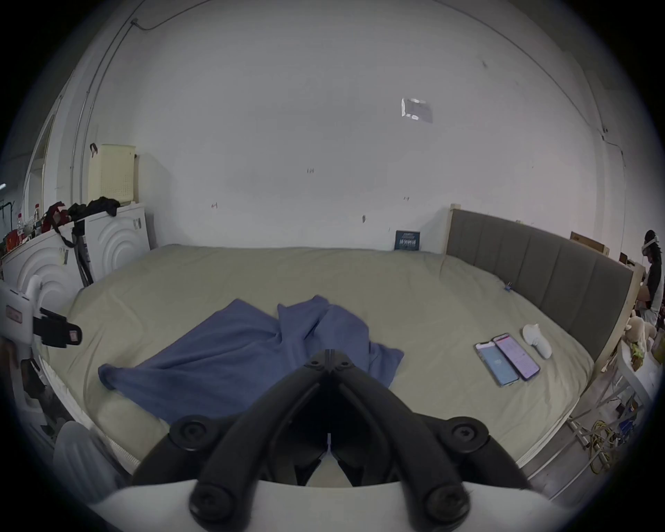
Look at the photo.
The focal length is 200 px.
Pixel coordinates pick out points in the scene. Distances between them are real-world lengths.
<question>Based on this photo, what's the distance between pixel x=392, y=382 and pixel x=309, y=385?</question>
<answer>approx. 320 millimetres</answer>
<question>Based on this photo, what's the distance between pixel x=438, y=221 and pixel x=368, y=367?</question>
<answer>approx. 1198 millimetres</answer>
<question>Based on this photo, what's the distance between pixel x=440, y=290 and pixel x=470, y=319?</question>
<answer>approx. 185 millimetres</answer>
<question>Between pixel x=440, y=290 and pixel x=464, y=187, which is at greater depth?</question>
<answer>pixel x=464, y=187</answer>
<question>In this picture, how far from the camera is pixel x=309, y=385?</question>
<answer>approx. 74 millimetres</answer>
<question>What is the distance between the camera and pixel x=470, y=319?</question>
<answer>approx. 481 millimetres</answer>
